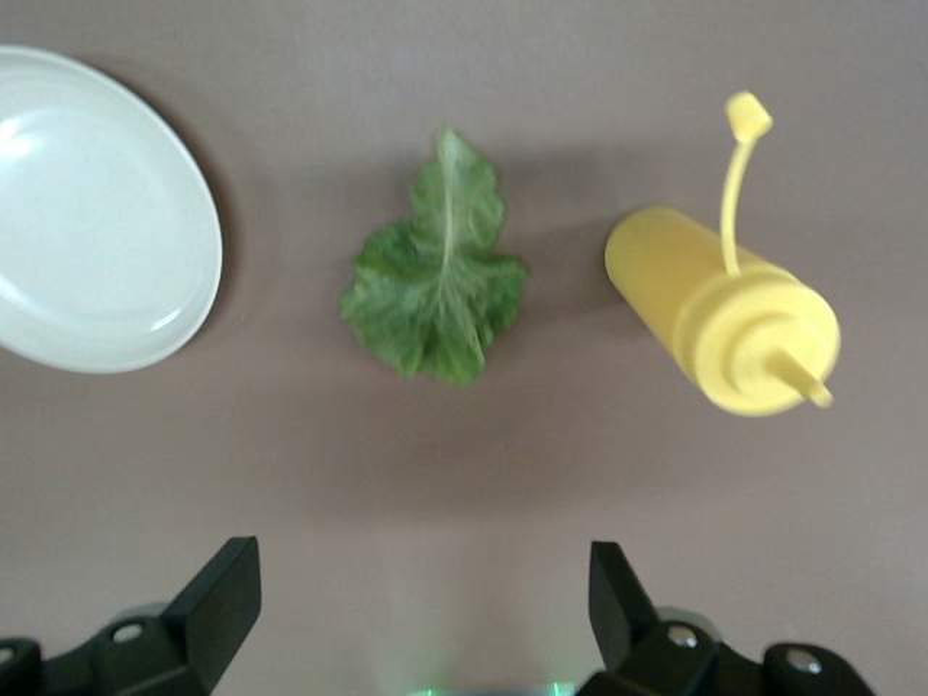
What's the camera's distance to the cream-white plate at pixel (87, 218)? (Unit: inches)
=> 14.3 in
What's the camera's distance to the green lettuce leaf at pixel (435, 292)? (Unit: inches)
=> 14.8 in
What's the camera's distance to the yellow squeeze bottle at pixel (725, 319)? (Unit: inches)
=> 9.1 in
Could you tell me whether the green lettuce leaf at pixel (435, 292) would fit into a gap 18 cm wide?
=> yes
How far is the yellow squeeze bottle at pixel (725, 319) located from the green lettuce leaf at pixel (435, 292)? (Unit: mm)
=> 195 mm
